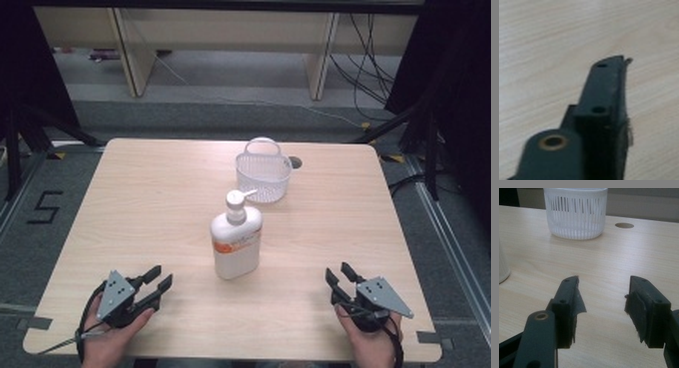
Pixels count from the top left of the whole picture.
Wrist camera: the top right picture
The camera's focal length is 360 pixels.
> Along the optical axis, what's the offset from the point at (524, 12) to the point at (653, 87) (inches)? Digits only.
-3.3
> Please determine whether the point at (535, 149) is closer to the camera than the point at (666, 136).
Yes
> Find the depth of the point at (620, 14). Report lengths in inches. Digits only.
11.2
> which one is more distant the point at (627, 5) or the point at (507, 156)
point at (627, 5)
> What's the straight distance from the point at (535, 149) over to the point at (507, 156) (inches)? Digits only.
4.4
